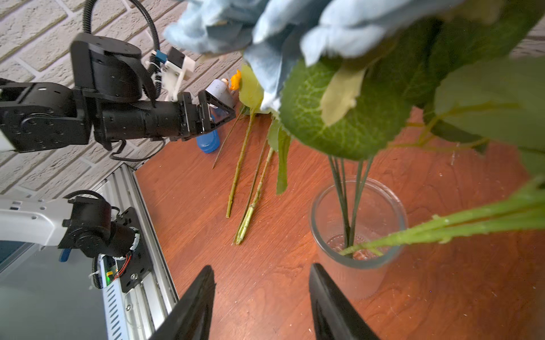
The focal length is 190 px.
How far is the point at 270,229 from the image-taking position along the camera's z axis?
0.368m

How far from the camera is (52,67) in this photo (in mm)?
458

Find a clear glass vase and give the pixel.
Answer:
[358, 265]

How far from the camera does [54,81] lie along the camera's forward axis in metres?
0.470

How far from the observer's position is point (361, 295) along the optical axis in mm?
252

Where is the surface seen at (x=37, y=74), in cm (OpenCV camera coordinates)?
(-52.8, -20.2, 44.8)

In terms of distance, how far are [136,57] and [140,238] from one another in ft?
1.256

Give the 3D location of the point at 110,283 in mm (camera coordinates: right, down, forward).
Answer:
(-334, 247, 424)

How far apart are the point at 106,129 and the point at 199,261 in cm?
27.3

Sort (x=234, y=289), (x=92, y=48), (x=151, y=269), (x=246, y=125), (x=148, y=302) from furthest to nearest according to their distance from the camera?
(x=246, y=125)
(x=151, y=269)
(x=148, y=302)
(x=234, y=289)
(x=92, y=48)

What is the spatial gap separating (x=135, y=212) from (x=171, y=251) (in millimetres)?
176

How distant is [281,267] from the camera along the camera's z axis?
327 mm

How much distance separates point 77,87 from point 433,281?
506 millimetres

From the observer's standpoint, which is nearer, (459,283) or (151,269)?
(459,283)

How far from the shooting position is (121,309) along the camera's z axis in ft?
1.260

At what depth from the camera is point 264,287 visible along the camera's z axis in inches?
12.58

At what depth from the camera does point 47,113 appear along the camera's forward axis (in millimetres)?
220

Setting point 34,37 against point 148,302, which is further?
point 34,37
